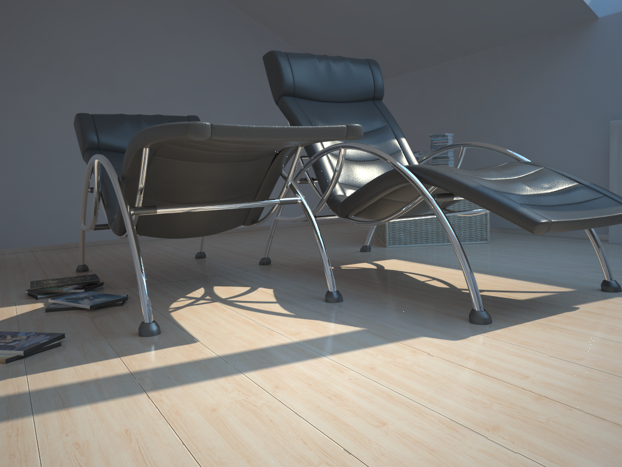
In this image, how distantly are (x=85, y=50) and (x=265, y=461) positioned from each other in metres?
4.62

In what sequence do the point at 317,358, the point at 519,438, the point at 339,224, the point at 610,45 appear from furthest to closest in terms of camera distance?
the point at 339,224
the point at 610,45
the point at 317,358
the point at 519,438

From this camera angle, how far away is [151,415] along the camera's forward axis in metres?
1.21

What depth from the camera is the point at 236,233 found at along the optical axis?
537 centimetres

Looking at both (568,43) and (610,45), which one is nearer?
(610,45)

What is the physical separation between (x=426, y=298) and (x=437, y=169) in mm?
544

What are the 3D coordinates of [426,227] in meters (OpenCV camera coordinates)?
(0.82, -0.04, 3.84)

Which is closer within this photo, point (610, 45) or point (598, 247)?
point (598, 247)

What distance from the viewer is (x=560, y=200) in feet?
6.49

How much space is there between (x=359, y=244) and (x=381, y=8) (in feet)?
6.49

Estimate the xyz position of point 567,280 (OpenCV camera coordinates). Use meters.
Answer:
(1.17, 0.21, 2.46)

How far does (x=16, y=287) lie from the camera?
2889 mm

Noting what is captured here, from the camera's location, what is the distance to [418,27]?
14.8 ft

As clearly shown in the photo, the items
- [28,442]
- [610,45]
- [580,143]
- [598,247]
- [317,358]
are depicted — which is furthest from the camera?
[580,143]

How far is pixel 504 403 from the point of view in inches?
46.9

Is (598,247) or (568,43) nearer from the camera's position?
(598,247)

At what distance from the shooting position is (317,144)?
112 inches

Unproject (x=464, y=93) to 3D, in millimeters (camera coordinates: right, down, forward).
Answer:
(1339, -1222, 4702)

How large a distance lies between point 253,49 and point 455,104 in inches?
83.2

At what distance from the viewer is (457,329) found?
1768 millimetres

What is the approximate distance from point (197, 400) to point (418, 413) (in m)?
0.52

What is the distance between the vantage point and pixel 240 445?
1053 mm

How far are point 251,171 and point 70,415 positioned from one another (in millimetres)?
1359
